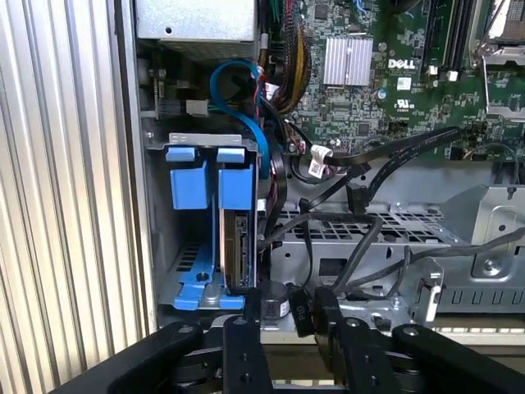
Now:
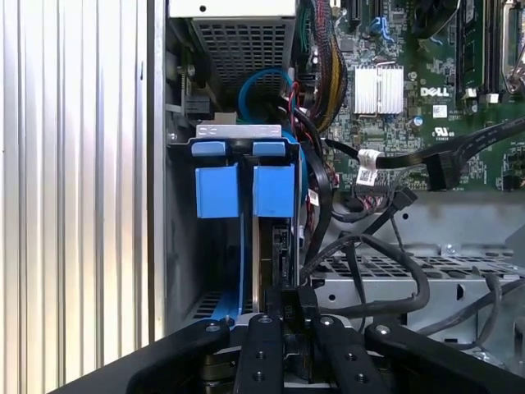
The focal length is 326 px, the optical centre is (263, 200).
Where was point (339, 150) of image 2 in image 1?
[307, 118]
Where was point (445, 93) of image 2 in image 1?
[412, 66]
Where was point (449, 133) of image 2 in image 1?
[409, 105]
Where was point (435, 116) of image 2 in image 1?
[399, 88]
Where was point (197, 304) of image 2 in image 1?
[179, 256]
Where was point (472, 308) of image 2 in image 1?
[394, 266]
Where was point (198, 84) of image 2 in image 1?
[171, 80]
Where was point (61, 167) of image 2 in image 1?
[46, 125]
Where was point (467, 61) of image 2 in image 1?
[435, 36]
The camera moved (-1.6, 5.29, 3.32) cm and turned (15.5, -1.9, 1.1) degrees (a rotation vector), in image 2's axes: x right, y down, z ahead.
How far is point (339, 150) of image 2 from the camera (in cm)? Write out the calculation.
Same point in image 1: (307, 118)
Lens distortion: small
With the camera's turn undone = (307, 118) rotated by (-15.5, 1.9, -1.1) degrees = (316, 207)
Shift in y = 207 - 150 = 57 px
Pixels from centre = 207 - 200 = 7 px
Depth = (focal length * move down - pixels from centre * move ahead) / shift = (326 * 5.29 - 7 * 3.32) / 57 = (1724.54 - 23.24) / 57 = 1701.3 / 57 = 29.8 cm
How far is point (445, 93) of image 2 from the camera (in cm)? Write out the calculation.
Same point in image 1: (412, 66)
Lens distortion: small
With the camera's turn undone = (412, 66) rotated by (-15.5, 1.9, -1.1) degrees = (413, 157)
Shift in y = 157 - 93 = 64 px
Pixels from centre = 157 - 200 = -43 px
Depth = (focal length * move down - pixels from centre * move ahead) / shift = (326 * 5.29 - (-43) * 3.32) / 64 = (1724.54 - (-142.76)) / 64 = 1867.3 / 64 = 29.2 cm
